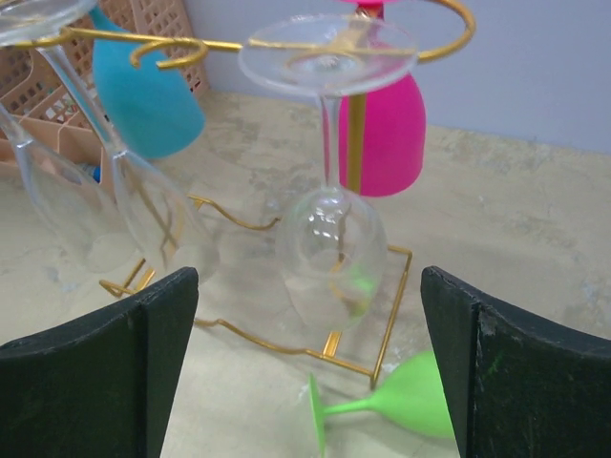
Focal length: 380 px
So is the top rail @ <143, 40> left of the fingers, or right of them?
It's left for the top rail @ <143, 40>.
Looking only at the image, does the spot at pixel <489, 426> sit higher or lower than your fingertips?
In the image, the spot at pixel <489, 426> appears lower than the fingertips.
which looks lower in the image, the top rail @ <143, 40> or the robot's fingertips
The robot's fingertips are lower in the image.
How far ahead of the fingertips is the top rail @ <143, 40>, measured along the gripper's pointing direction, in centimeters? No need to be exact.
12 cm in the pointing direction.
